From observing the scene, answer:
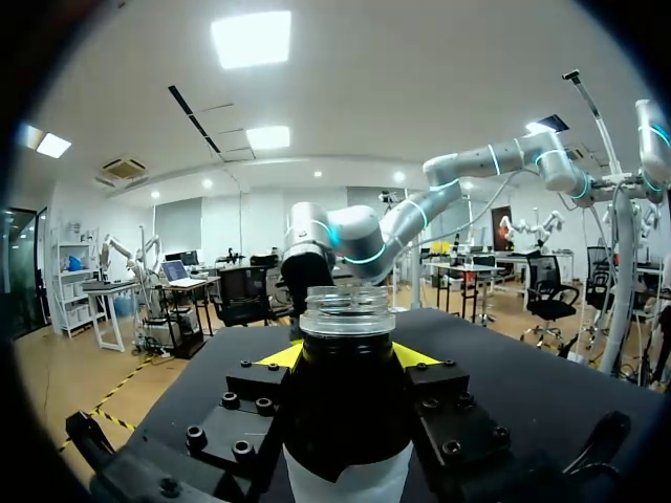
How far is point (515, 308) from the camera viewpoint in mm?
2723

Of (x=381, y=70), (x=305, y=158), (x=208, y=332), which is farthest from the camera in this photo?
(x=305, y=158)

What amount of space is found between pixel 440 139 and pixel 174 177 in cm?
471.6

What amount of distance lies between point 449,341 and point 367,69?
6.962ft

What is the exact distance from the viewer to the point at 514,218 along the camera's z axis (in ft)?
14.486

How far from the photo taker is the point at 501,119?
1.837 metres

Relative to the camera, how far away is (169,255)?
440.2 centimetres

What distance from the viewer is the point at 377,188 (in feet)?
14.741

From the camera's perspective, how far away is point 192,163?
300.2 cm

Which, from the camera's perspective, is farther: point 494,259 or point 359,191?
point 359,191

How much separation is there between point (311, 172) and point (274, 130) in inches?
57.78

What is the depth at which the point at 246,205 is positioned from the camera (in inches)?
174.27

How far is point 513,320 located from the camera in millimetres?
2313

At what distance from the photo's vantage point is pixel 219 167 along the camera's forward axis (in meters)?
3.226

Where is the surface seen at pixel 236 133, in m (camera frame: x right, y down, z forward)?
(-1.417, -1.668, 2.358)

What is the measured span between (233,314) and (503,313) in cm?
358.7

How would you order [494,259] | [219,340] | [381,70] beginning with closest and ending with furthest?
[219,340]
[381,70]
[494,259]

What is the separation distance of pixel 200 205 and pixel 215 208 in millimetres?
497

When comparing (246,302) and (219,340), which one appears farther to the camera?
(246,302)

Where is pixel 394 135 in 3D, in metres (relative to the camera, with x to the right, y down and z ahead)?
(0.722, -1.737, 2.722)

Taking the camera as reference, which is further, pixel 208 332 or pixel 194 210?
pixel 194 210

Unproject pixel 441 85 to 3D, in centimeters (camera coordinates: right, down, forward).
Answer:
(97.1, -171.5, 152.5)

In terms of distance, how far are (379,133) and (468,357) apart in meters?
3.023
